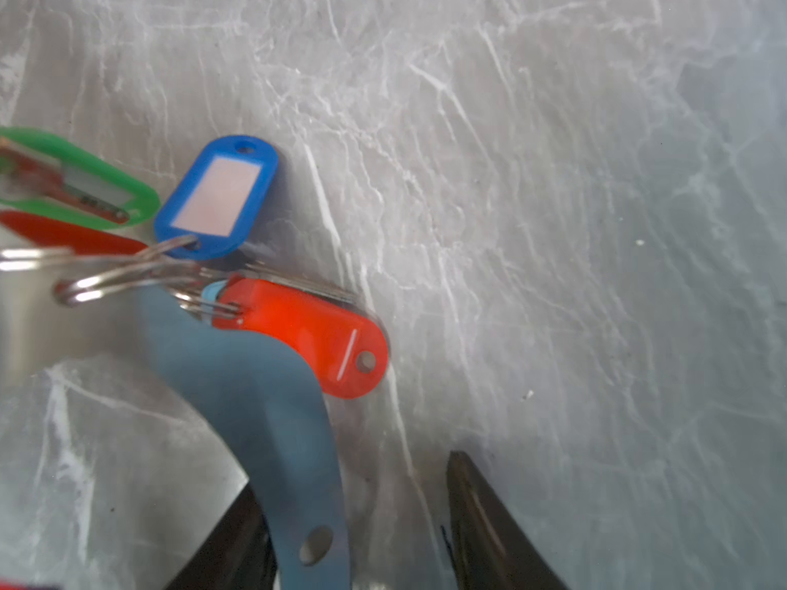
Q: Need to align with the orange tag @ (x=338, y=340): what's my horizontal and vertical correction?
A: left: 0.6 cm and up: 2.8 cm
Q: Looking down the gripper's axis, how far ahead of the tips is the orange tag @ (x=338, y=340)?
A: 1.7 cm
